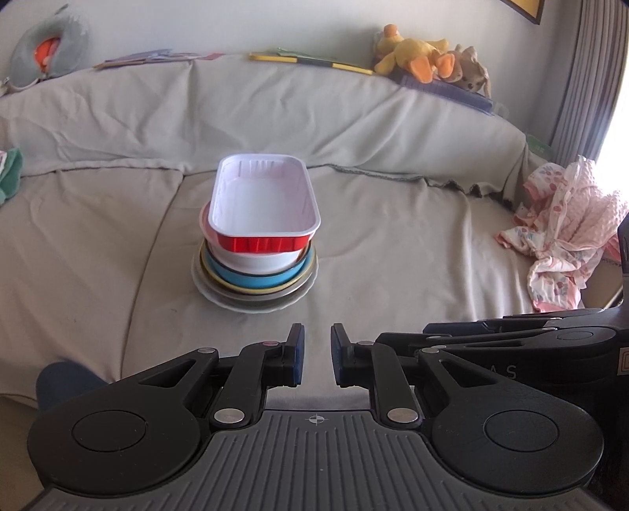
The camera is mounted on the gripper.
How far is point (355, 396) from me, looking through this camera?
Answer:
13.4 inches
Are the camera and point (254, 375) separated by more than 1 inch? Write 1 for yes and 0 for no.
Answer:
1
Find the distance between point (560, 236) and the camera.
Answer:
23.1 inches
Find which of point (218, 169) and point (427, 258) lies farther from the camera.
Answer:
point (427, 258)
